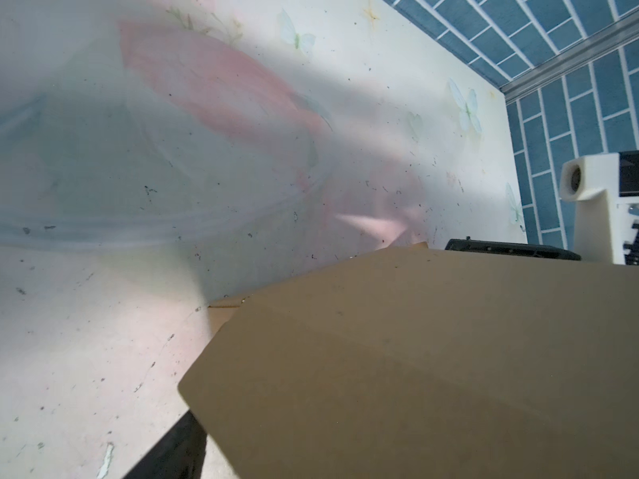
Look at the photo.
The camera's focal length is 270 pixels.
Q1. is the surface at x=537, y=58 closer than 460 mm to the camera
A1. no

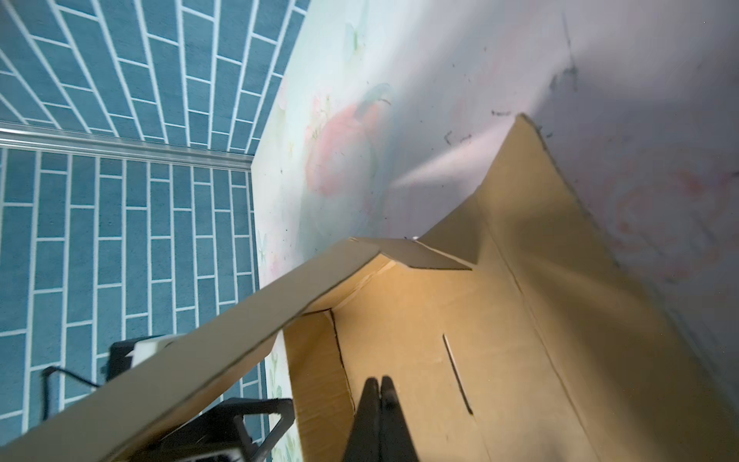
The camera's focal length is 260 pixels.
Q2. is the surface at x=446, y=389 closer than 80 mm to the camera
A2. no

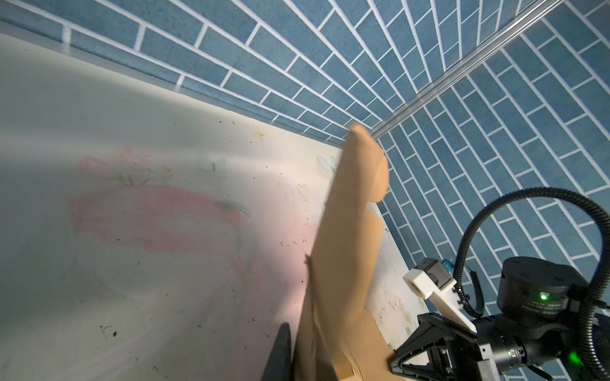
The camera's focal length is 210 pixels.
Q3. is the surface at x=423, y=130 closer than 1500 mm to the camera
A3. yes

